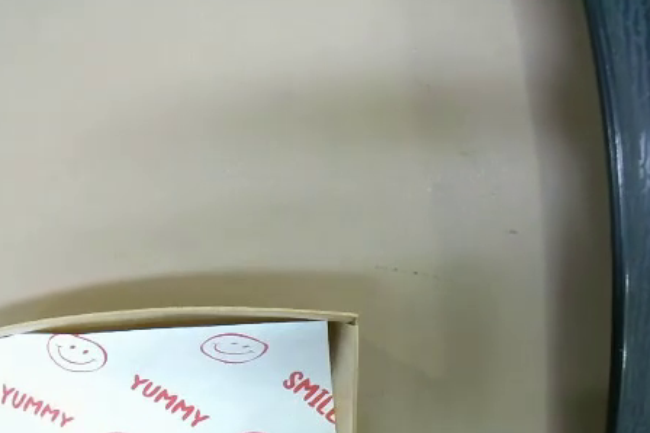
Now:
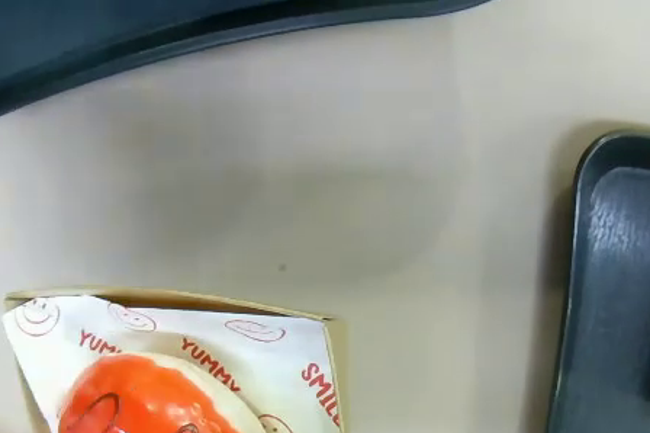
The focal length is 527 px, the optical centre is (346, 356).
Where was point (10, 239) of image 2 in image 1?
out of view
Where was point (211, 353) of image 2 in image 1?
moved
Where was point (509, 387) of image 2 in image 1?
out of view
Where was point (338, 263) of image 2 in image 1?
out of view
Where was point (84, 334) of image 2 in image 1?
moved
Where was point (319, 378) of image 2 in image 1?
moved
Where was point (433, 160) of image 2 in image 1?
out of view
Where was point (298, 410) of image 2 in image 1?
moved
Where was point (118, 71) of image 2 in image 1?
out of view
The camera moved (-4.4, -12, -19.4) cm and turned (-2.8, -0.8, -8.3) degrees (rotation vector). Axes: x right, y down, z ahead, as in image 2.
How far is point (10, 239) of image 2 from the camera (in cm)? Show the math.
Match in image 1: out of view, so can't triangulate
Depth ≈ 28.5 cm
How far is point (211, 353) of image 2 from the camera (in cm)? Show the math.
Match in image 1: it moved, so can't triangulate
Depth ≈ 14.1 cm
